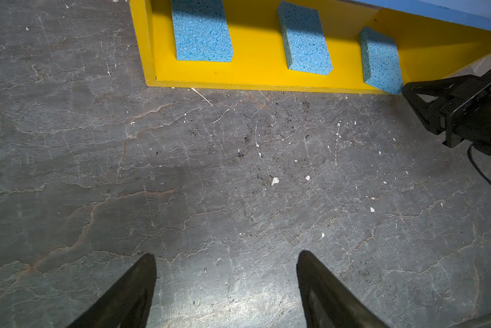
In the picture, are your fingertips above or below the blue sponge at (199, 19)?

The fingertips appear below the blue sponge at (199, 19) in the picture.

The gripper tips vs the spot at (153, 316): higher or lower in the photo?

The gripper tips are higher in the photo.

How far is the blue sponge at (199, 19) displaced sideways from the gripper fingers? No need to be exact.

Estimate: 4 centimeters left.

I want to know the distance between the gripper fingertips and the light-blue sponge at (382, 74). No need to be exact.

Close to 42 centimeters.

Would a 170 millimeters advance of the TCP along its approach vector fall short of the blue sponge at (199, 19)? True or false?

True

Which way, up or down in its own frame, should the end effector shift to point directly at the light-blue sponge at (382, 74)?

Move up.

